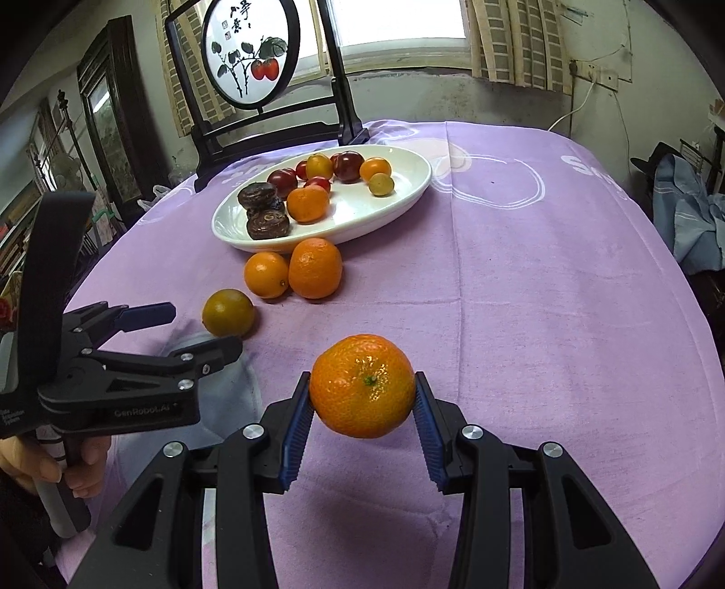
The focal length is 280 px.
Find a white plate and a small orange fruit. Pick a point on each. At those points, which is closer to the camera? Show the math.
White plate: pixel (376, 211), depth ≈ 20.8 cm
Small orange fruit: pixel (361, 381), depth ≈ 9.6 cm
Depths: 9.6 < 20.8
Answer: small orange fruit
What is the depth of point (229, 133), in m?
1.050
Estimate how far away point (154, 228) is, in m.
0.394
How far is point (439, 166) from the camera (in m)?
0.311
